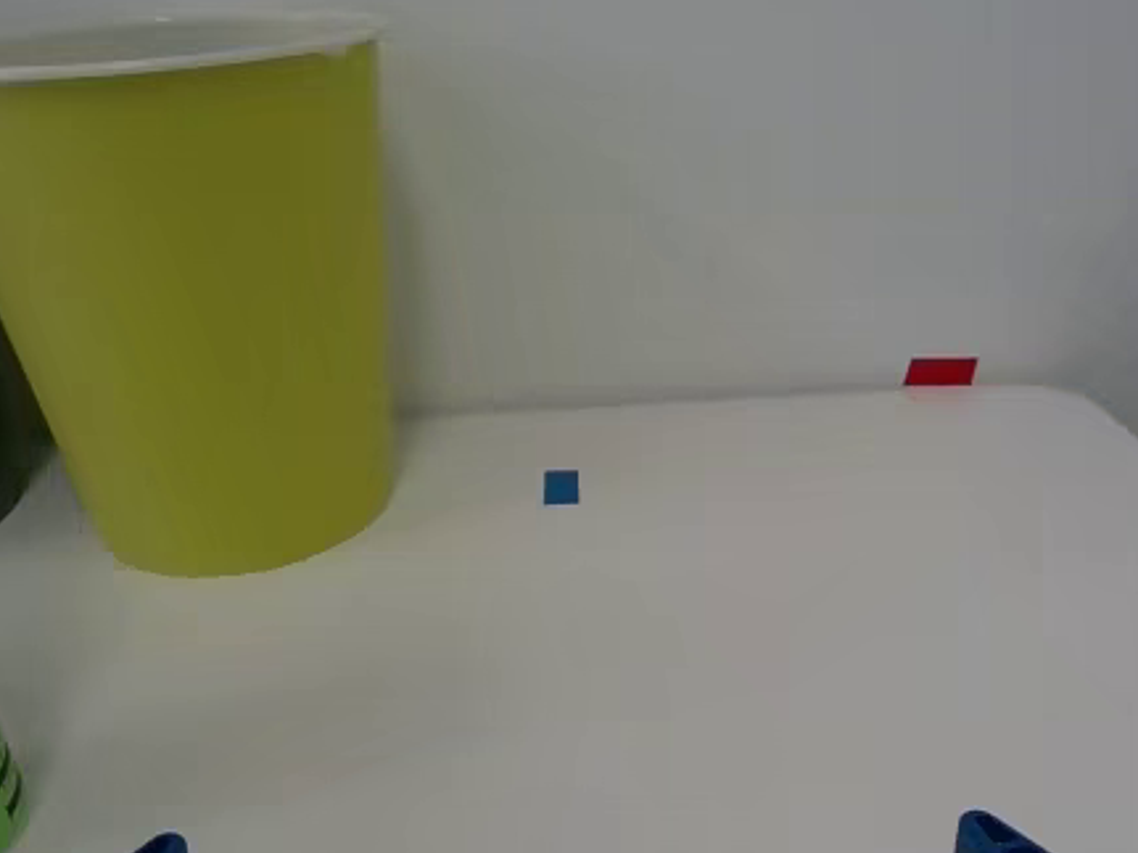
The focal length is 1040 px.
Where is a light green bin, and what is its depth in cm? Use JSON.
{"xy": [209, 315], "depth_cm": 42.7}
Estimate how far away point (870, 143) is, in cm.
57.8
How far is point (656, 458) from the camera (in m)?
0.596
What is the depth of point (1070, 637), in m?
0.440
